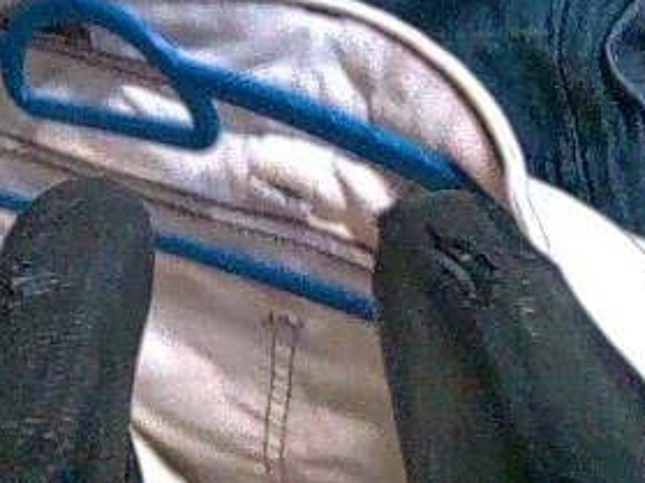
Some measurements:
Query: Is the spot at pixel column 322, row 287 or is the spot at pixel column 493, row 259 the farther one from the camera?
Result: spot at pixel column 322, row 287
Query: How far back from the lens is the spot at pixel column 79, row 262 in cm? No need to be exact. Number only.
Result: 8
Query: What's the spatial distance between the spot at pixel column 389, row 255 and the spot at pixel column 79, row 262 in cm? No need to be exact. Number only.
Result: 3
